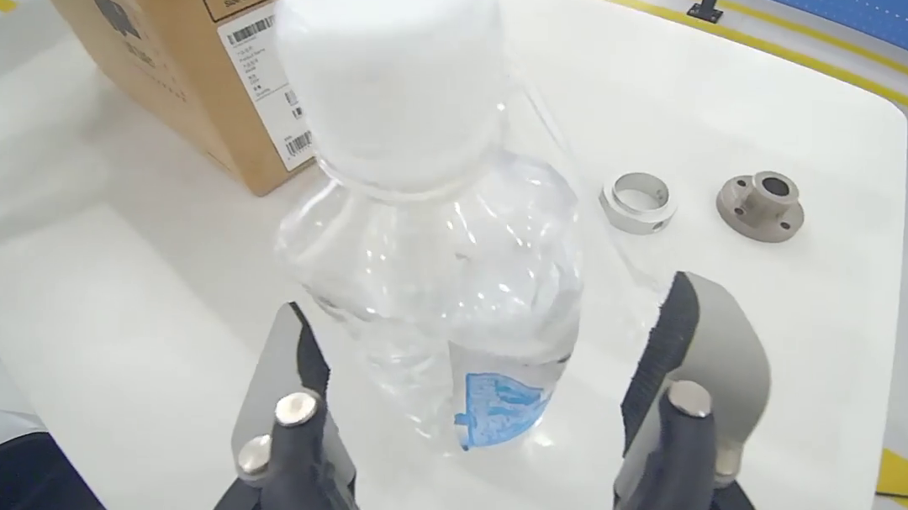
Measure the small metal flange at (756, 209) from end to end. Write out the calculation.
Actual size ≈ 4.6 cm
Edges: (722, 216), (798, 201)
Size in the image = √((798 − 722)² + (216 − 201)²) = 77 px
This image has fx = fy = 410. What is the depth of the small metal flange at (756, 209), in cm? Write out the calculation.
Distance = focal length × actual size / size in the image = 410 × 4.6 / 77 = 24.5 cm
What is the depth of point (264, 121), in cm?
24.2
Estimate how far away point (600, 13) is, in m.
0.427
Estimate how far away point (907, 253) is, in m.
1.027
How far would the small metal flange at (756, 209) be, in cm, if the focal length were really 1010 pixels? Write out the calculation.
Distance = focal length × actual size / size in the image = 1010 × 4.6 / 77 = 60.3 cm
